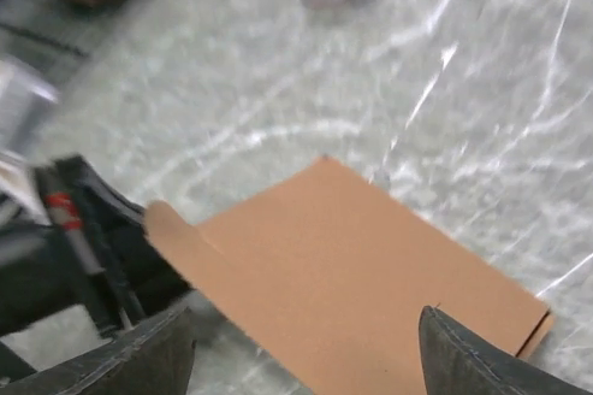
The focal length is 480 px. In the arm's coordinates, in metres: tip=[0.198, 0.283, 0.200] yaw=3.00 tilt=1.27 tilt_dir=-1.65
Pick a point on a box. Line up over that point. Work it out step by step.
Box: at (319, 265)
Where the gripper would land: (348, 369)
Offset right in the picture ≈ -0.021 m
Offset up in the picture ≈ 0.068 m
Picture right, in the arm's axes = (cos(yaw), sin(yaw)) = (cos(3.00), sin(3.00)) = (-0.990, 0.141)
Picture up, in the arm's axes = (-sin(yaw), cos(yaw)) = (-0.141, -0.990)
Move = offset right × picture right + offset up × picture up = -0.021 × (-0.990, 0.141) + 0.068 × (-0.141, -0.990) = (0.011, -0.070) m
Target = tip + move = (0.198, 0.283) + (0.011, -0.070) = (0.209, 0.213) m
Length of the move = √(0.011² + (-0.070)²) = 0.071 m
Already lined up (within 0.02 m)? 0.071 ≥ 0.02, so no
